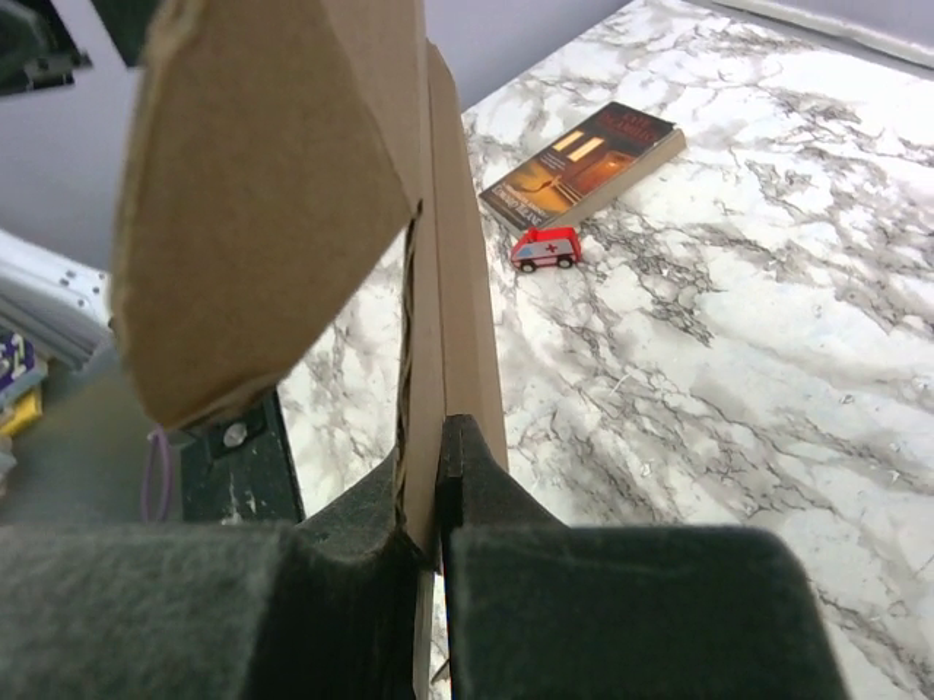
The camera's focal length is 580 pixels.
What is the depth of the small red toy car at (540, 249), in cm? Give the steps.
Real size ≈ 6.8 cm
Edges: (510, 251), (579, 248)
Apparent size = √((579 - 510)² + (251 - 248)²) = 69 px
Distance from the camera = focal length × real size / apparent size = 580 × 6.8 / 69 = 57.2 cm
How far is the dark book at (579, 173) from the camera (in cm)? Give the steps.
Real size ≈ 19.5 cm
Edges: (509, 224), (656, 118)
Apparent size = √((656 - 509)² + (224 - 118)²) = 181 px
Distance from the camera = focal length × real size / apparent size = 580 × 19.5 / 181 = 62.5 cm
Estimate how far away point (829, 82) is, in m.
0.573
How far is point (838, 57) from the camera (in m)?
0.589
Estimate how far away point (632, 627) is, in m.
0.031
